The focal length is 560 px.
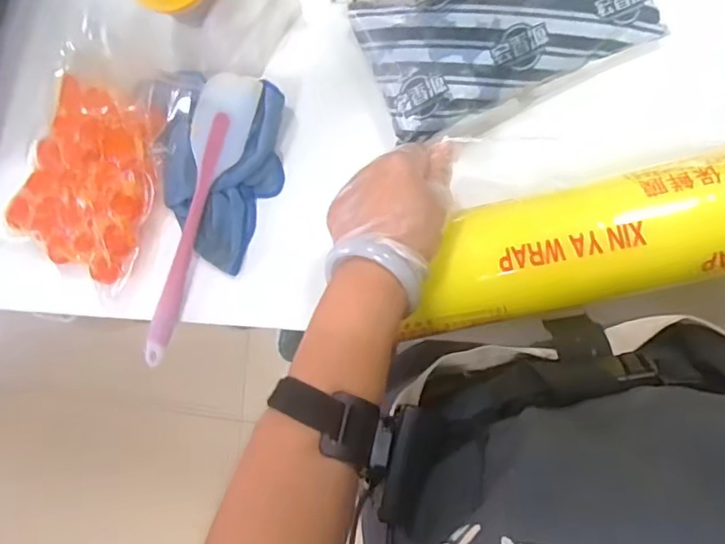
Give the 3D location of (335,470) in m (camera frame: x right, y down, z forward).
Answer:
(-0.015, 0.107, 0.304)

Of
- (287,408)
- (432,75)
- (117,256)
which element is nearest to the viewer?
(287,408)

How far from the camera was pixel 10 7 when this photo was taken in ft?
1.70

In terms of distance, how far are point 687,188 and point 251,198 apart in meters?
0.33

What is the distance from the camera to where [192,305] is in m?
0.51

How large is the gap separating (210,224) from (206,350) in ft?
5.65

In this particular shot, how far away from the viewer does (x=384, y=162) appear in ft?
1.21

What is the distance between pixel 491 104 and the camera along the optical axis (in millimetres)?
453

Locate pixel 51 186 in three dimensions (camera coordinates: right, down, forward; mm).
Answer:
(-282, -77, 496)

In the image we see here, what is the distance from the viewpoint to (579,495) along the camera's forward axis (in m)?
0.22

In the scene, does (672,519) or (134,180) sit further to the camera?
(134,180)

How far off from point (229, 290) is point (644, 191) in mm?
335

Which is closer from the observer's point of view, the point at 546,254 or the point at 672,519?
the point at 672,519

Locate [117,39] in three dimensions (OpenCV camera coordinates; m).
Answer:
(-0.217, -0.206, 0.489)

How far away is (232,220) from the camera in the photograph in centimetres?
49.4

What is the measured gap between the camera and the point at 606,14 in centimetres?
44.1

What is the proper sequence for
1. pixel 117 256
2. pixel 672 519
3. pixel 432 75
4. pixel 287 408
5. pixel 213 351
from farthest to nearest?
pixel 213 351 > pixel 117 256 > pixel 432 75 > pixel 287 408 > pixel 672 519

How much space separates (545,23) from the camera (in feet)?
1.42

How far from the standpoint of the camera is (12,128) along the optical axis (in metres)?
0.53

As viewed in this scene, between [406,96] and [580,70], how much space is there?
142mm

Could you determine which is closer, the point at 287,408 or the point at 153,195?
the point at 287,408

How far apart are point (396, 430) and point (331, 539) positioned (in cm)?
7.4

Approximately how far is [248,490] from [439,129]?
12.03 inches
